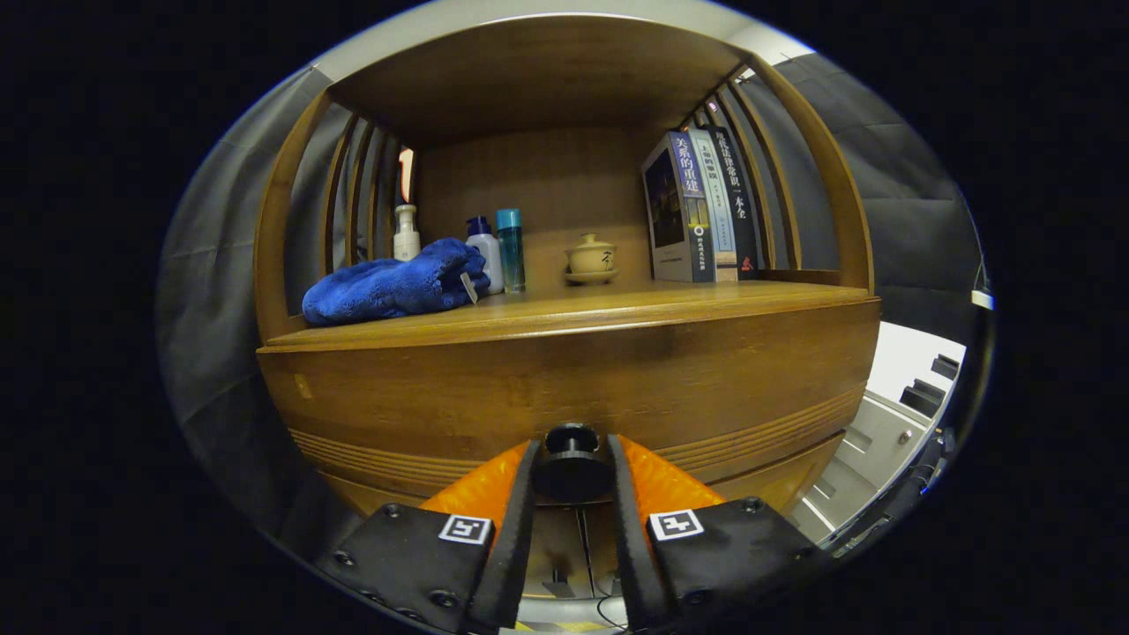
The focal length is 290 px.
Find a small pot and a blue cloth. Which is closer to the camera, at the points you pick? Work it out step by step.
Small pot: pixel (594, 254), depth: about 42.7 cm
Blue cloth: pixel (377, 289), depth: about 20.6 cm
Depths: 20.6 < 42.7
Closer to the camera: blue cloth
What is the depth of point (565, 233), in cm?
50.9
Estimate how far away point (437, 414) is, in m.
0.16
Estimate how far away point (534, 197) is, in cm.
49.2
